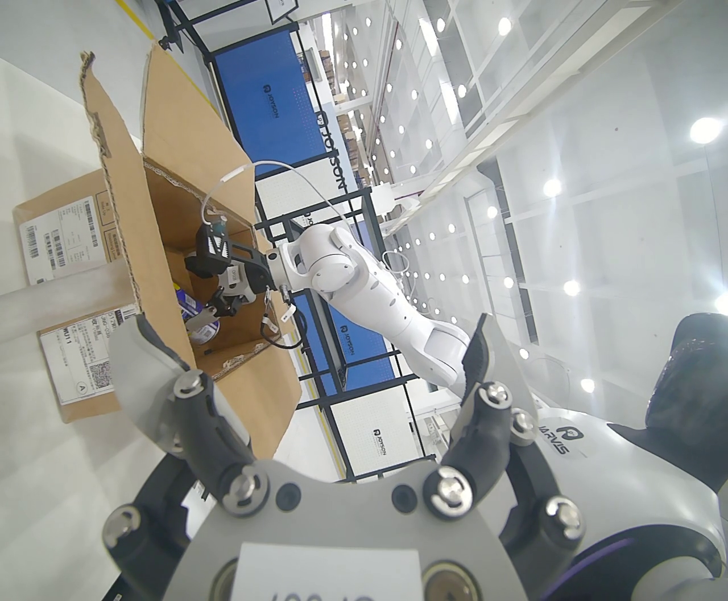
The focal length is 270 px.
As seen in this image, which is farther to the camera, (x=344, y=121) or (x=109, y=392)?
(x=344, y=121)

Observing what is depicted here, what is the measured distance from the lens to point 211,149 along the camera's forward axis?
0.373 metres

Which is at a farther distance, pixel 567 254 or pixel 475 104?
pixel 475 104

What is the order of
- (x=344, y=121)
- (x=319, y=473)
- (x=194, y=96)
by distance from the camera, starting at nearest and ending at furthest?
(x=194, y=96), (x=319, y=473), (x=344, y=121)

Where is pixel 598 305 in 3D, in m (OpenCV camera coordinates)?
(2.835, 0.003, 2.946)

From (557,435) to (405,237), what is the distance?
6.837 metres

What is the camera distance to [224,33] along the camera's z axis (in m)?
2.779

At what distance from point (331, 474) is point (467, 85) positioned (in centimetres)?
561.9

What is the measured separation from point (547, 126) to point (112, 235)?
4.057 meters

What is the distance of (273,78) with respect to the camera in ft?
9.876

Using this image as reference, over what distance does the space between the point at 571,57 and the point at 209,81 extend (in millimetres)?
3555

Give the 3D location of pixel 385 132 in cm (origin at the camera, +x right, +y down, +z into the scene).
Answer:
(81.8, -381.1, 589.5)

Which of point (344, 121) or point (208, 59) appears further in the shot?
point (344, 121)

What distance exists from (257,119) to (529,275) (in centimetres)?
420.0

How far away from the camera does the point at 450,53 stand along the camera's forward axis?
3853mm

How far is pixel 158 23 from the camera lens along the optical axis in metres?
2.005

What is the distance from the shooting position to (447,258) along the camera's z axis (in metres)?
5.757

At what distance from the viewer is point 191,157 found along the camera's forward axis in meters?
0.326

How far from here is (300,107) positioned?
10.018ft

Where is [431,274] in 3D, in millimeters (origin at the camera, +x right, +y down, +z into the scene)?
(1994, -735, 6474)

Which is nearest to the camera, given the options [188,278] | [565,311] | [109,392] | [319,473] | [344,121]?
[109,392]

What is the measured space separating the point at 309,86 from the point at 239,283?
11.897 ft

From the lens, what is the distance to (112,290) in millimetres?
252
